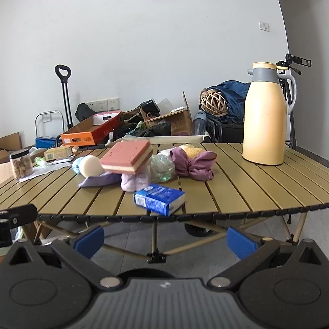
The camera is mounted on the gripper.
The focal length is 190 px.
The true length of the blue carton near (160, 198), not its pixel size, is 8.7 centimetres.
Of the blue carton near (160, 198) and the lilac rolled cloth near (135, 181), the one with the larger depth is the lilac rolled cloth.
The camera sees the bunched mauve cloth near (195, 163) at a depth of 41.8 centimetres.
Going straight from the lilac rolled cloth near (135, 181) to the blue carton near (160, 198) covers 9.2 centimetres.
